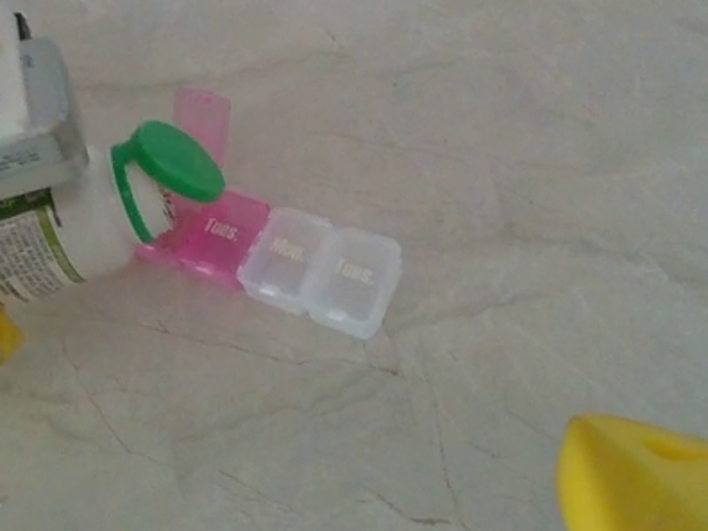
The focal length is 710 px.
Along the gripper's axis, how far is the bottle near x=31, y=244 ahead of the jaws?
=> 13.4 centimeters
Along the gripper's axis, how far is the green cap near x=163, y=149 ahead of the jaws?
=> 16.4 centimeters
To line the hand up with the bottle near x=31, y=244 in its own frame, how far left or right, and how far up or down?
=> 7.8 centimeters left / 4.6 centimeters down
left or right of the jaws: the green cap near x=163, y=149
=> left
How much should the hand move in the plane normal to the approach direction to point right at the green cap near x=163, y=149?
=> 3.7 centimeters left / 2.5 centimeters down
